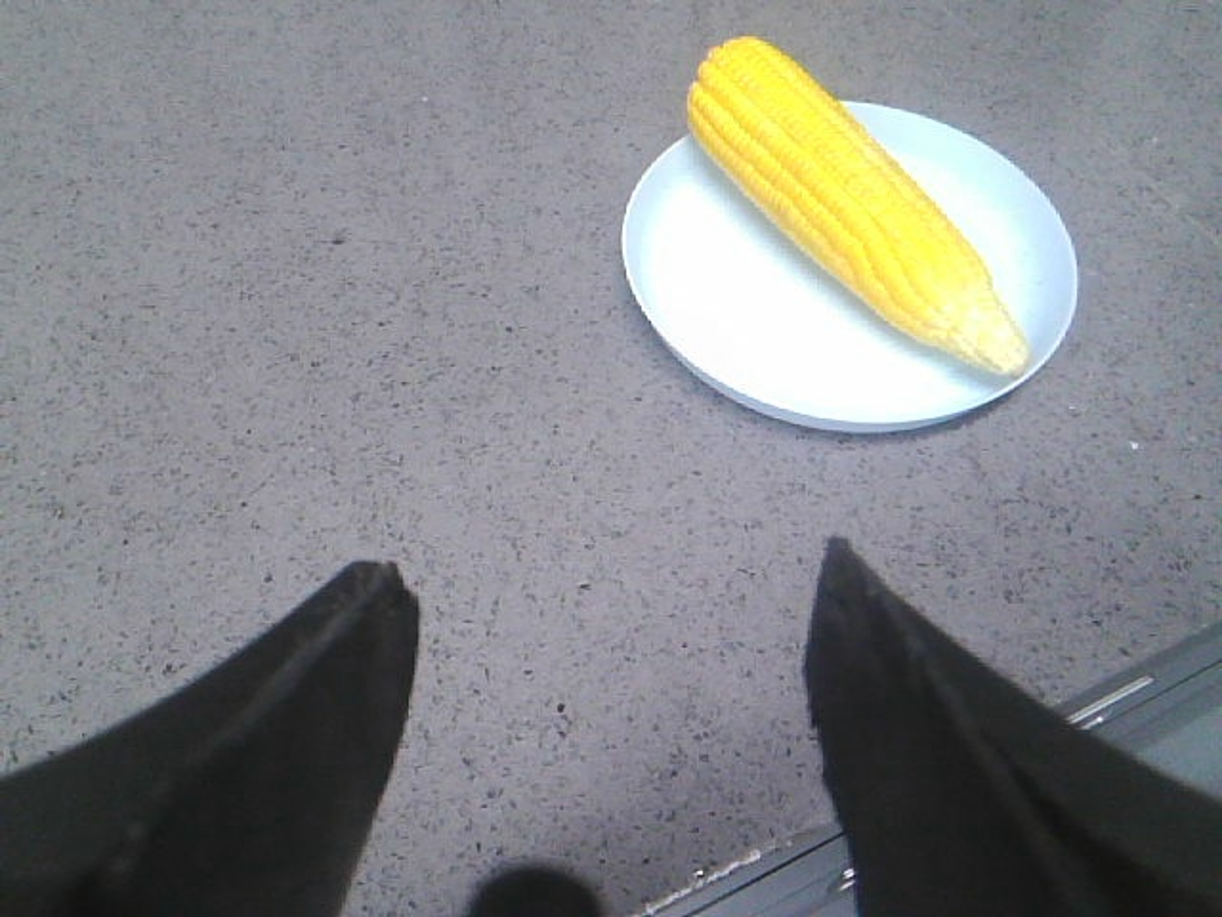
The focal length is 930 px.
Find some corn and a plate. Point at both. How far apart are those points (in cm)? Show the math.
Corn: at (770, 125), depth: about 37.8 cm
Plate: at (757, 319), depth: about 38.2 cm
Offset across the image: about 7.8 cm
Depth offset = 38.2 - 37.8 = 0.4 cm
Total distance = sqrt(offset across the image^2 + depth offset^2) = sqrt(7.8^2 + 0.4^2) = 7.8 cm
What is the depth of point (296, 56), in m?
0.493
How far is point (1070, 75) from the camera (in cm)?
47.7
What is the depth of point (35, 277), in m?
0.403
